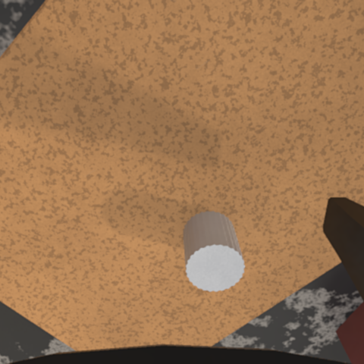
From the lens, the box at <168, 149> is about 138 millimetres away.
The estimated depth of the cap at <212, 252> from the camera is 131 millimetres.
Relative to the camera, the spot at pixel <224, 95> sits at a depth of 130 millimetres.
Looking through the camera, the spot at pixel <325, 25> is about 122 millimetres away.
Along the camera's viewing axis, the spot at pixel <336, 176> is 145 millimetres out.
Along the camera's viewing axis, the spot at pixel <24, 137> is 133 millimetres out.
